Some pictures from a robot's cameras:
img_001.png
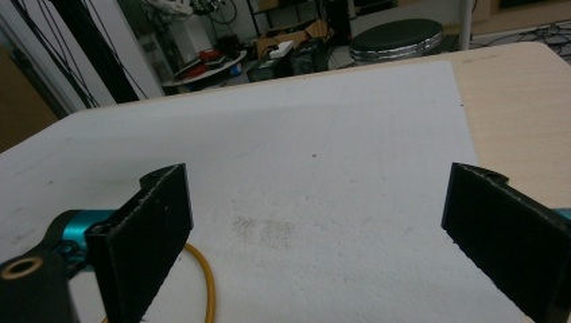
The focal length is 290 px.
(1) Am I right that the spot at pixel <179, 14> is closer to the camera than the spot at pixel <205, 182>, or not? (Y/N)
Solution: N
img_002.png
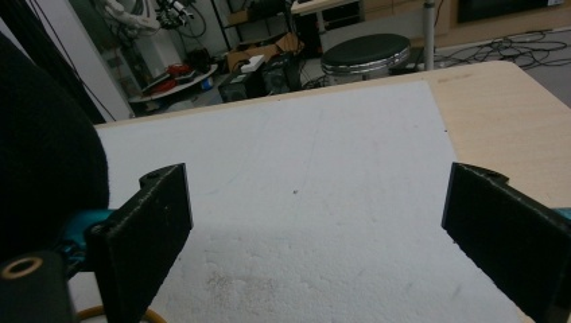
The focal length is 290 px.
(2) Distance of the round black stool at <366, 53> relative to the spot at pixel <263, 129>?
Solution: 790 mm
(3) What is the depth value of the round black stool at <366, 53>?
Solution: 1008 mm
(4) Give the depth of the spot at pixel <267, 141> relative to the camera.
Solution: 334 mm
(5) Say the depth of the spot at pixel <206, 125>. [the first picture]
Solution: 406 mm
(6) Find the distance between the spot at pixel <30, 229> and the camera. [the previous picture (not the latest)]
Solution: 310 mm
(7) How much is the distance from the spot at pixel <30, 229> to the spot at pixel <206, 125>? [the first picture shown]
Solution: 225 mm
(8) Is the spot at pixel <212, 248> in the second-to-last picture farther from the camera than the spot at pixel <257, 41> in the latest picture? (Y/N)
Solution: N
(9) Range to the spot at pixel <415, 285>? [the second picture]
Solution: 159 mm
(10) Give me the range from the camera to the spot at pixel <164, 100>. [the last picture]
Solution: 2427 mm
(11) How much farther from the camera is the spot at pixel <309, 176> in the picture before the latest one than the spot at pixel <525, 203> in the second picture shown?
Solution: 185 mm
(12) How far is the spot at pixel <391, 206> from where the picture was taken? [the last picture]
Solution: 209 mm
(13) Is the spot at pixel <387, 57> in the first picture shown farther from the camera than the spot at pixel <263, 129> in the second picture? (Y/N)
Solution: Y
